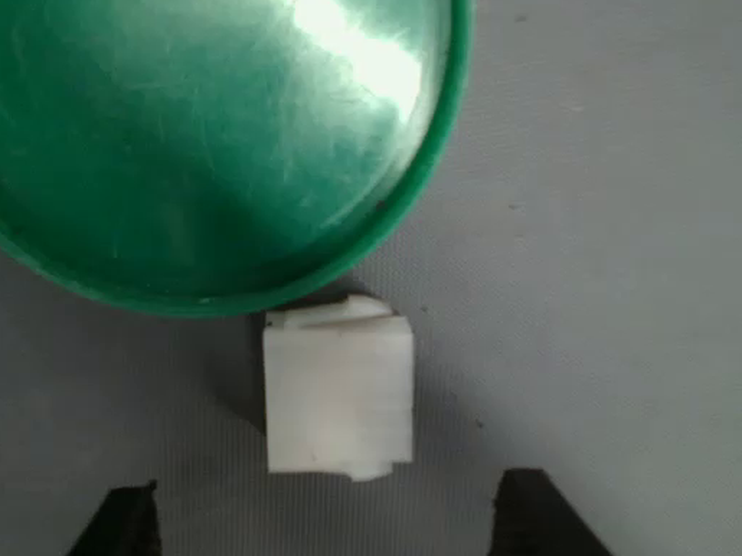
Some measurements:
Looking through the camera, the green lid is about 5.6 inches away.
The straight-line distance between the green lid seen at (169, 117) and the white terminal seen at (339, 396) is 2.1 inches.
The span of the white terminal from edge to edge is 1.0 inches.
Measured from the camera, the white terminal is 5.7 inches away.
